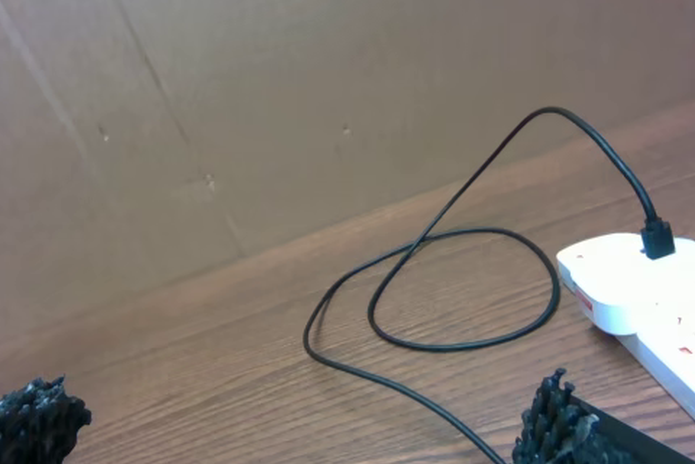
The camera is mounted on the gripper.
How far ahead of your fingertips is the socket seen at (x=669, y=303), counting only the way the gripper faces?
Answer:
6.1 inches.
The socket seen at (x=669, y=303) sits on which side of the fingers, left or right?
Answer:
Right.
